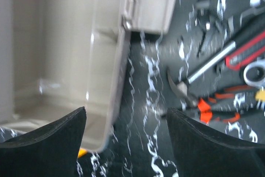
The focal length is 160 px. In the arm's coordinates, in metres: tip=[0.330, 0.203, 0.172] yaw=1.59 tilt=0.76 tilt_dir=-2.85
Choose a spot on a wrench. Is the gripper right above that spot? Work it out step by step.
Wrench: pixel (262, 70)
Spot straight below the gripper: (146, 87)
Gap right in the picture ≈ 0.184 m
Gap up in the picture ≈ 0.034 m
Picture right, in the arm's axes = (cos(yaw), sin(yaw)) = (cos(1.59), sin(1.59)) = (-0.019, 1.000)
Picture up, in the arm's axes = (-sin(yaw), cos(yaw)) = (-1.000, -0.019)
Move = gap right × picture right + gap up × picture up = 0.184 × (-0.019, 1.000) + 0.034 × (-1.000, -0.019) = (-0.037, 0.183) m
Target = tip + move = (0.330, 0.203) + (-0.037, 0.183) = (0.293, 0.386) m
Distance to move = √((-0.037)² + 0.183²) = 0.187 m
Lined up (within 0.02 m)? 0.187 ≥ 0.02, so no
